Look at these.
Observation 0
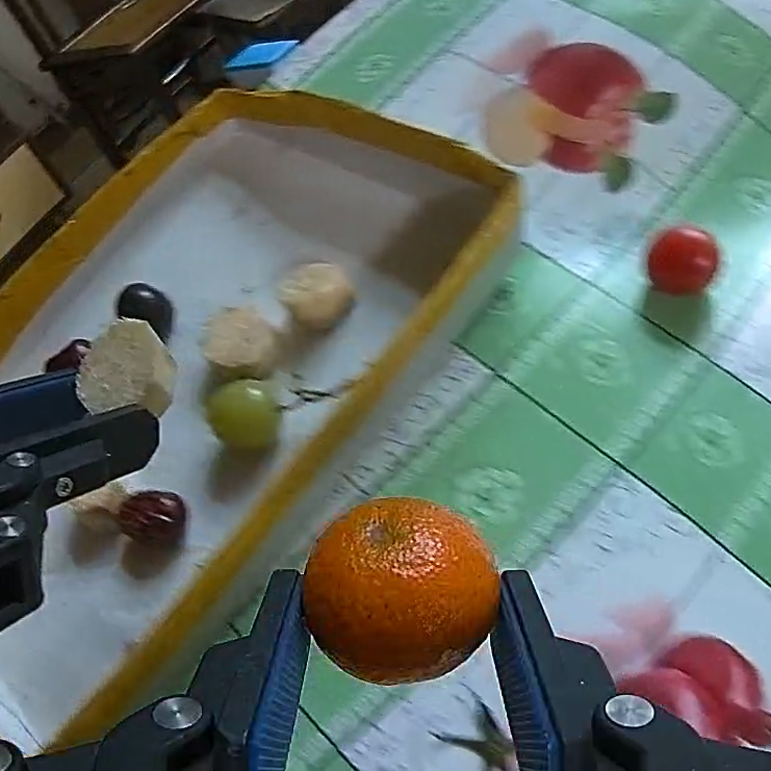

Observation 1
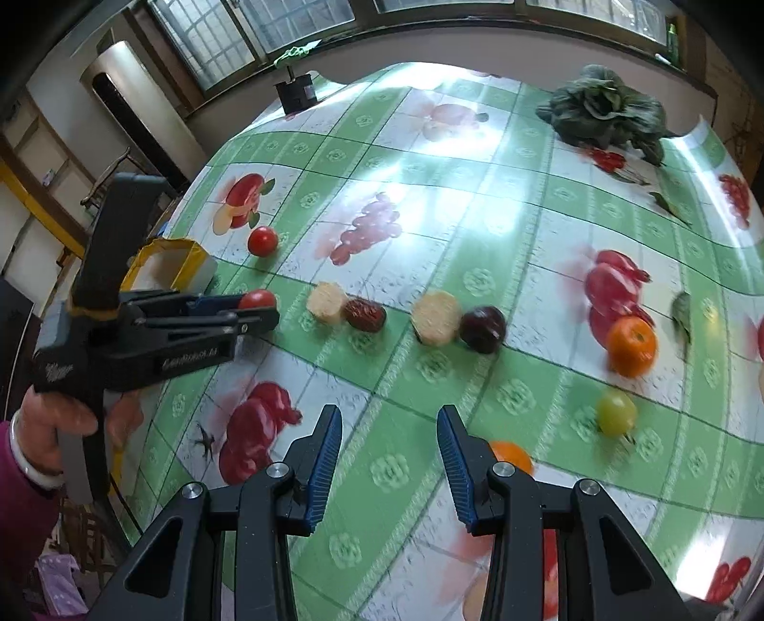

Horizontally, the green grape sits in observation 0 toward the left.
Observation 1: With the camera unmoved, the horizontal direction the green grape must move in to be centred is left.
